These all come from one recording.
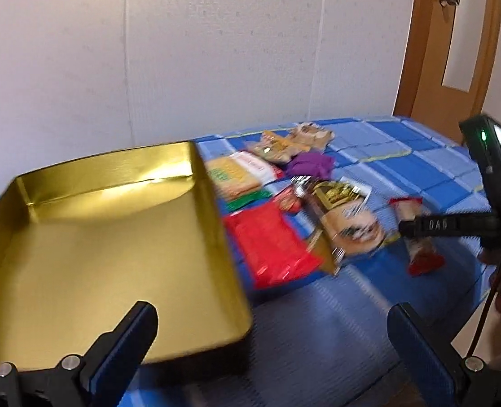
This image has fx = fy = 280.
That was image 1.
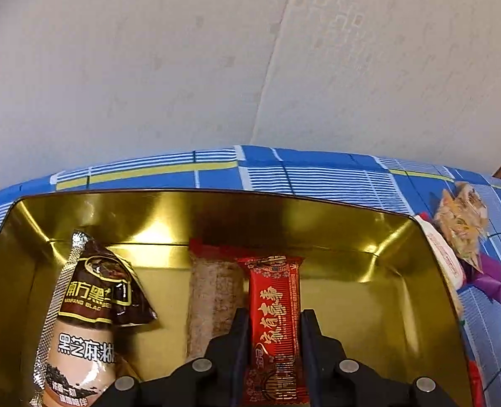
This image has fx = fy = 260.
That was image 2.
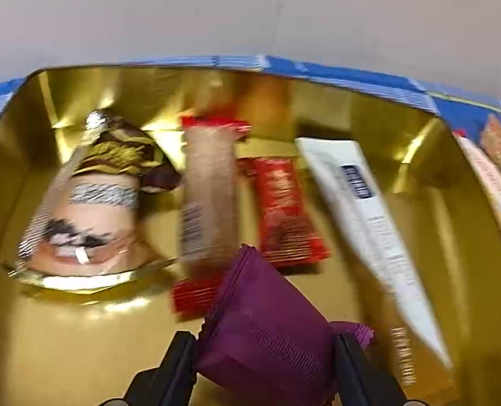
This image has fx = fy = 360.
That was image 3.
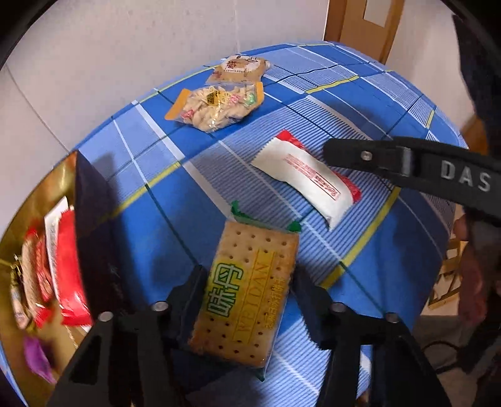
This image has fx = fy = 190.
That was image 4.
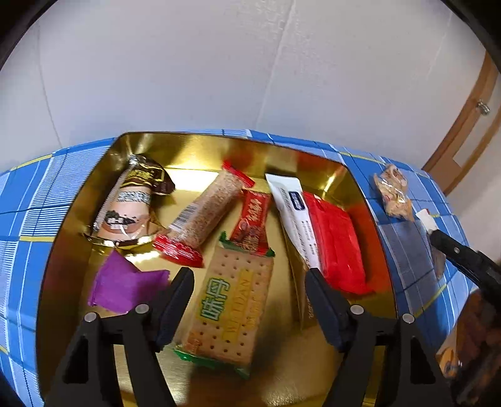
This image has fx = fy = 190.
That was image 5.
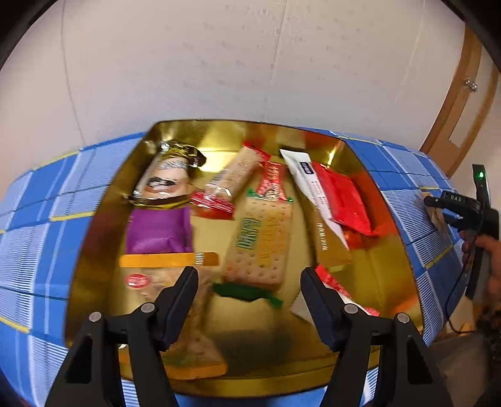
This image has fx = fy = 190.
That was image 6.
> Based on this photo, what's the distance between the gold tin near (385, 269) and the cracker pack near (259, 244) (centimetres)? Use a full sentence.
The distance of the gold tin near (385, 269) from the cracker pack near (259, 244) is about 13.9 centimetres.
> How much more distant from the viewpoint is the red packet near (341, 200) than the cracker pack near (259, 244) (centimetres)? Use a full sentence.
How much farther the red packet near (341, 200) is than the cracker pack near (259, 244) from the camera: 3.8 centimetres.
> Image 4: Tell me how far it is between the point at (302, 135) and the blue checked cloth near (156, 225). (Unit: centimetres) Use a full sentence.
The actual distance between the point at (302, 135) and the blue checked cloth near (156, 225) is close to 15.1 centimetres.
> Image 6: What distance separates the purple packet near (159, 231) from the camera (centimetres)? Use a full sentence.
The z-distance from the camera to the purple packet near (159, 231) is 14.9 centimetres.
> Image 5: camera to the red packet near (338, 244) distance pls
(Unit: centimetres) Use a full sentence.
The distance from the camera to the red packet near (338, 244) is 16.7 centimetres.
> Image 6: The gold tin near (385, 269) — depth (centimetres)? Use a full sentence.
The distance between the camera and the gold tin near (385, 269) comes out to 16.1 centimetres.
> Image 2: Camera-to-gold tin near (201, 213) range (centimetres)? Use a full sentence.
In camera coordinates, the gold tin near (201, 213) has a depth of 14.4 centimetres.
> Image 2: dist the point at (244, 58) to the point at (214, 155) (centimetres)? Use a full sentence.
In the real scene, the point at (244, 58) and the point at (214, 155) are separated by 9.3 centimetres, point to point.
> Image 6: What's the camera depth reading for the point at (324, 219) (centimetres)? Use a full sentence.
Relative to the camera, the point at (324, 219) sits at a depth of 18.3 centimetres.
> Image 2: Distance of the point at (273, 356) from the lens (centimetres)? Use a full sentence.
The z-distance from the camera to the point at (273, 356) is 10.0 centimetres.
